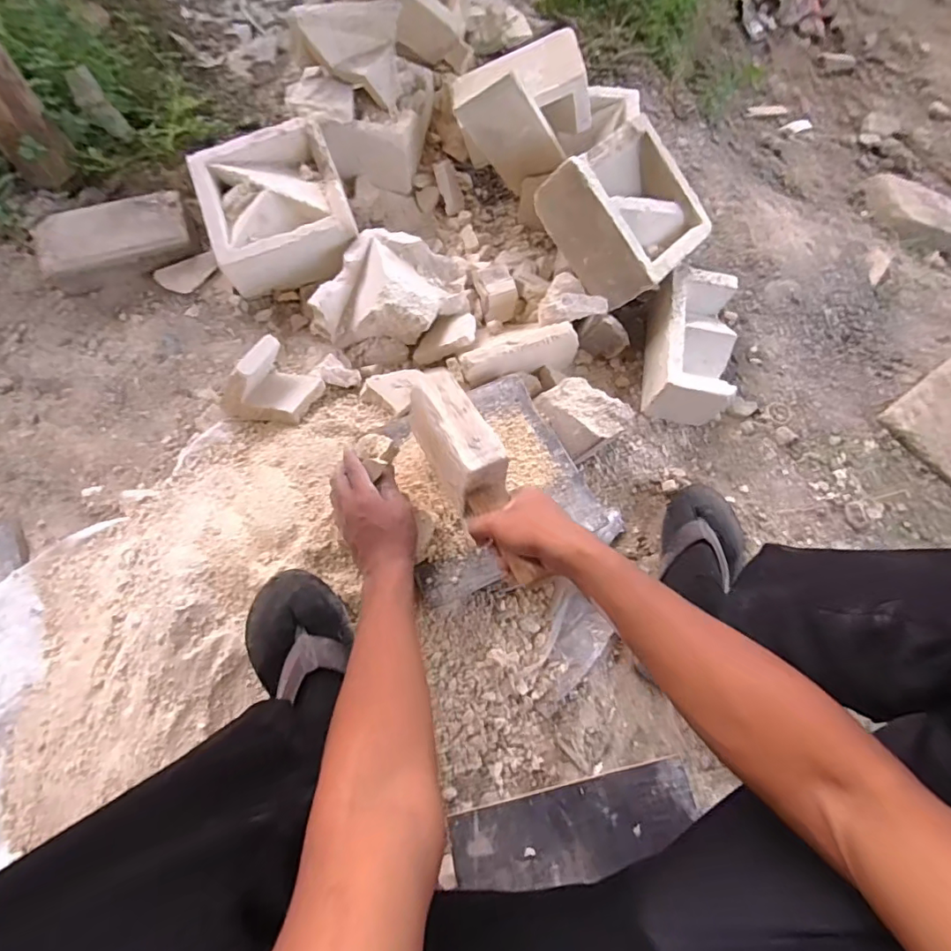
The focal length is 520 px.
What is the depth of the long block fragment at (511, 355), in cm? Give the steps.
Endpoints: (459, 364), (579, 342)
Real size: about 17.6 cm
Size in pixels = sqrt((579 - 459)^2 + (364 - 342)^2) = 122 px
Depth = focal length * real size / size in pixels = 520 * 17.6 / 122 = 75.0 cm
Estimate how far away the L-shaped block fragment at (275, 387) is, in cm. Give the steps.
Endpoints: (280, 344), (223, 409)
Real size: about 11.7 cm
Size in pixels = sqrt((280 - 223)^2 + (409 - 344)^2) = 86 px
Depth = focal length * real size / size in pixels = 520 * 11.7 / 86 = 70.7 cm
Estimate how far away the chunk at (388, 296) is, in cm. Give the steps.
Endpoints: (307, 303), (469, 304)
Real size: about 24.2 cm
Size in pixels = sqrt((469 - 307)^2 + (304 - 303)^2) = 162 px
Depth = focal length * real size / size in pixels = 520 * 24.2 / 162 = 77.7 cm
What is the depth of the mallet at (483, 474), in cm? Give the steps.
Endpoints: (423, 373), (528, 585)
Real size: about 24.8 cm
Size in pixels = sqrt((528 - 423)^2 + (585 - 373)^2) = 237 px
Depth = focal length * real size / size in pixels = 520 * 24.8 / 237 = 54.4 cm
